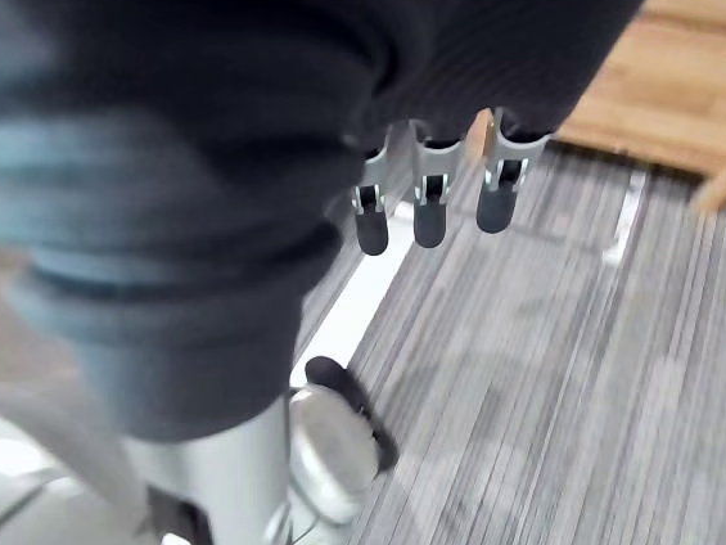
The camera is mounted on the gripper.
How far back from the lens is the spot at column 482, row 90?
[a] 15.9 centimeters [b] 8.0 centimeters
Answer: [b] 8.0 centimeters
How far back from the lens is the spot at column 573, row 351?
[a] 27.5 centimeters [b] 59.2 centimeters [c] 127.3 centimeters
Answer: [b] 59.2 centimeters
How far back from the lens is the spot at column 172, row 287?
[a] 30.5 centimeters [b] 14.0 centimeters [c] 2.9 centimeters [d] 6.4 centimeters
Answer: [d] 6.4 centimeters
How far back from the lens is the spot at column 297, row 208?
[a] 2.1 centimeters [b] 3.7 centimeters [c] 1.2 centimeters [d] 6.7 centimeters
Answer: [d] 6.7 centimeters
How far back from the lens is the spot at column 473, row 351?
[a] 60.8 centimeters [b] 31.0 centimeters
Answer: [a] 60.8 centimeters
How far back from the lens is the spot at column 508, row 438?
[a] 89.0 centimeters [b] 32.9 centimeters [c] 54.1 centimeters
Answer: [c] 54.1 centimeters
